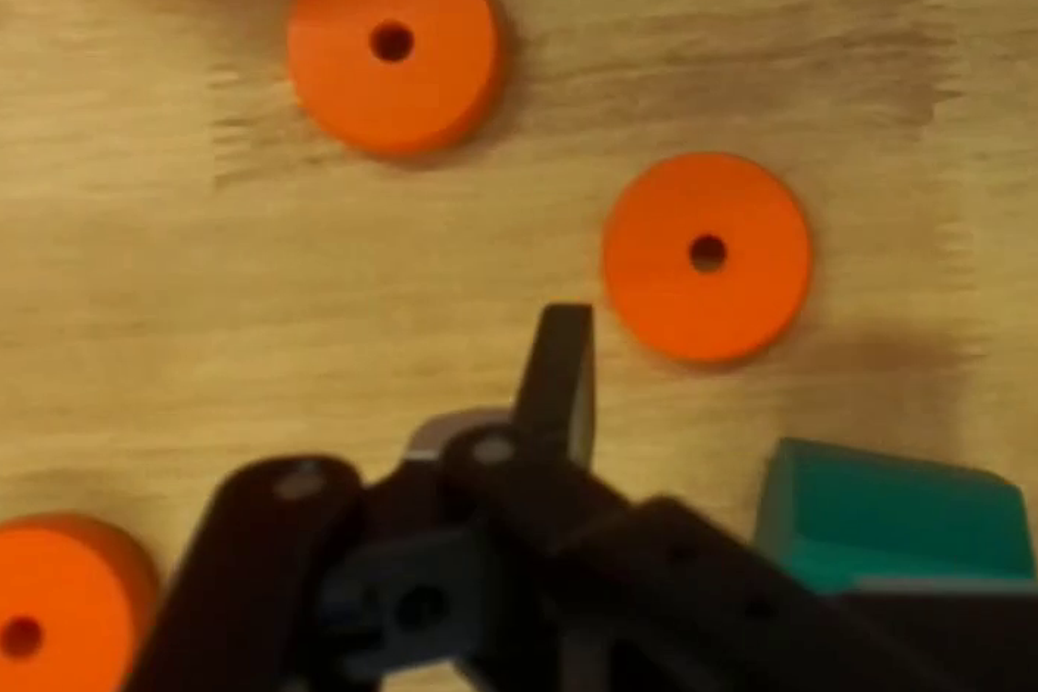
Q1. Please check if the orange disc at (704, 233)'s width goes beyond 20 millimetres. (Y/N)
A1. Y

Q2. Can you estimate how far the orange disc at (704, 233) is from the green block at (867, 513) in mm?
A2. Around 54 millimetres

